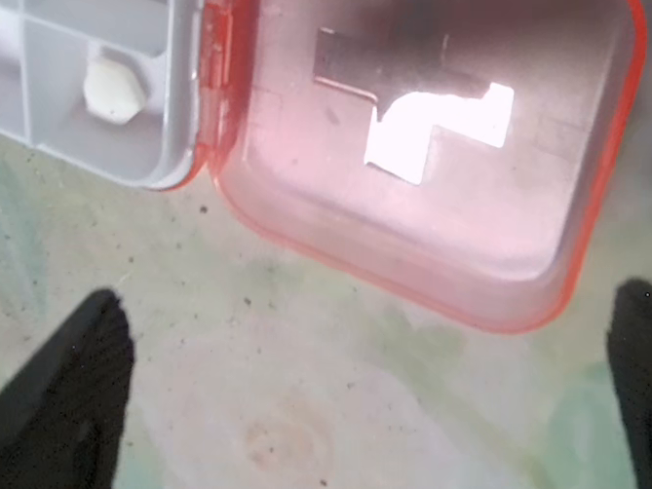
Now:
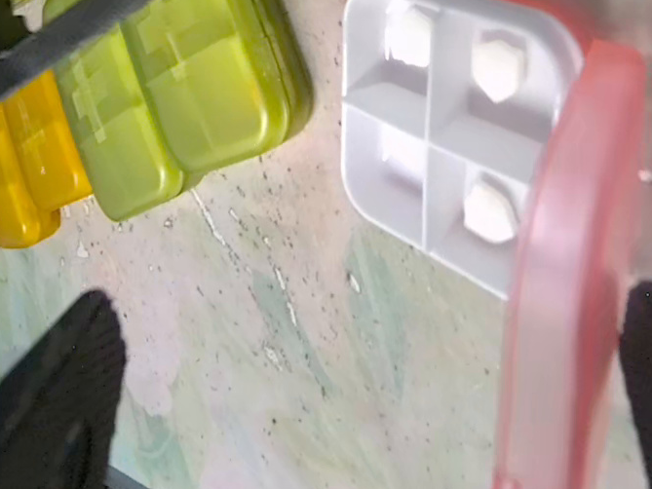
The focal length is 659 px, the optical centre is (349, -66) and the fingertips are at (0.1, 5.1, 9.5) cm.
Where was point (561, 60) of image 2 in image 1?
out of view
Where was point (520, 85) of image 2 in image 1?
out of view
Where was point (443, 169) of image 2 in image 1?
[53, 46]
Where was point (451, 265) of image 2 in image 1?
[64, 155]
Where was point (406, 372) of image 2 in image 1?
[47, 284]
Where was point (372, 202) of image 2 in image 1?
out of view
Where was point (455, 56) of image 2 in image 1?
out of view
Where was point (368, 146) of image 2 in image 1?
out of view
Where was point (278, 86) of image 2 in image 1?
out of view
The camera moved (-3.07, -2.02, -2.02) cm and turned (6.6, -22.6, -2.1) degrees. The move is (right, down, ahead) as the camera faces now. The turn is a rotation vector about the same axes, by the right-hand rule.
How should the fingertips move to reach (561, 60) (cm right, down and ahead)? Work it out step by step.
Same point in image 1: out of view, so can't triangulate
Estimated depth ≈ 13.8 cm
Right of the camera = (x − centre x) × depth ÷ focal length = (561 − 349) × 13.8 ÷ 659 = 4.4 cm
Down from the camera = (y − centre y) × depth ÷ focal length = (60 − (-66)) × 13.8 ÷ 659 = 2.6 cm
From the fingertips = (right, down, depth) − fingertips = (4.4, 2.6, 13.8) − (0.1, 5.1, 9.5) = (4.3, -2.5, 4.3) cm
Is that point where the fingertips would close? no
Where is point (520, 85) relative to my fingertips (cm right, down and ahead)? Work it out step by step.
Same point in image 1: out of view, so can't triangulate
Estimated depth ≈ 14.9 cm
Right of the camera ≈ 3.9 cm
Down from the camera ≈ 3.2 cm
From the fingertips = (right, down, depth) − fingertips = (3.9, 3.2, 14.9) − (0.1, 5.1, 9.5) = (3.8, -1.9, 5.4) cm
Is that point where the fingertips would close? no
